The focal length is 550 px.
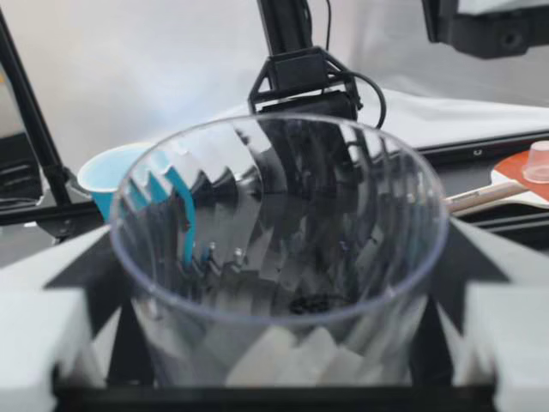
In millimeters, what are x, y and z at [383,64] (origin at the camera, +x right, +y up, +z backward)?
(180, 240, -879)

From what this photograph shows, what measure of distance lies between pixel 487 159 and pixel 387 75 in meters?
0.266

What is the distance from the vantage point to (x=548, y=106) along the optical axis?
787 mm

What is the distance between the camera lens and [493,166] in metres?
0.667

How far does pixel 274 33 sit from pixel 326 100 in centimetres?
7.8

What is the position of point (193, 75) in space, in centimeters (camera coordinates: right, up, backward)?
(-12.3, 21.8, -85.8)

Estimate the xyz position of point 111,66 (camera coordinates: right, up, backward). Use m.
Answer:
(-0.246, 0.225, -0.834)

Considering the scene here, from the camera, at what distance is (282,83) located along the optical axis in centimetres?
49.7

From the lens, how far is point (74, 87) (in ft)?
2.772

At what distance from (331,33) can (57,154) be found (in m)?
0.472

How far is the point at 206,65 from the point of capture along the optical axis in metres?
0.853

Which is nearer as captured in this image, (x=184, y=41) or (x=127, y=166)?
(x=127, y=166)

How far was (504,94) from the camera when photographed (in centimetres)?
80.3

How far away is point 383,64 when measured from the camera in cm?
87.9

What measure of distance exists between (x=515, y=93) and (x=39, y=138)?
0.652m

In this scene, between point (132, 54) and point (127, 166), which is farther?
point (132, 54)

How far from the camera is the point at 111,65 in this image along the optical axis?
83.4 cm

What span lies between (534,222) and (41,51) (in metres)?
0.705

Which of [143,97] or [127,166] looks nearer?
[127,166]

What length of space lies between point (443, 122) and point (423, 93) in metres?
0.104

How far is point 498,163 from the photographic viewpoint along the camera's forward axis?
661 mm
